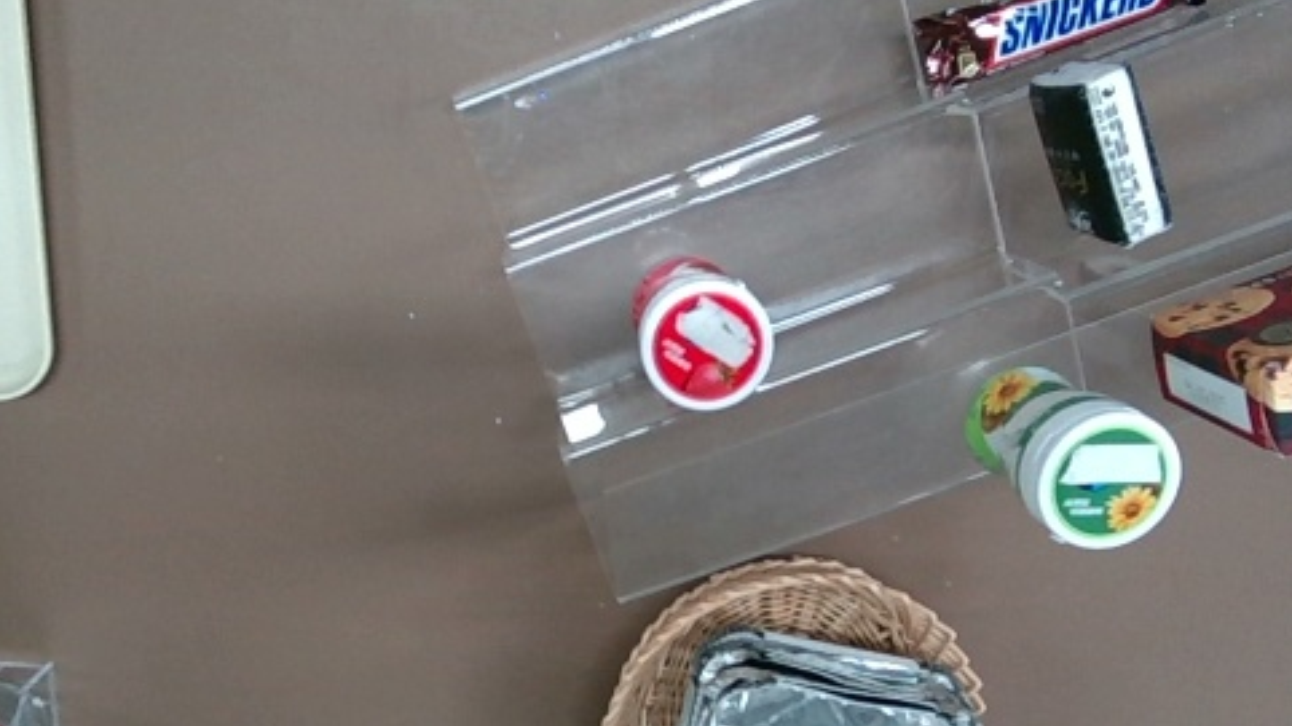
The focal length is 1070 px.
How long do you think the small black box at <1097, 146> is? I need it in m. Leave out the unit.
0.077
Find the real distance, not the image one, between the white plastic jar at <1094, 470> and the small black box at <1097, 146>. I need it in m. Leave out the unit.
0.138
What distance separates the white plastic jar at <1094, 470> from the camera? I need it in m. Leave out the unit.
0.377
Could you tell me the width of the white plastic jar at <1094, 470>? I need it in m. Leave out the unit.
0.049
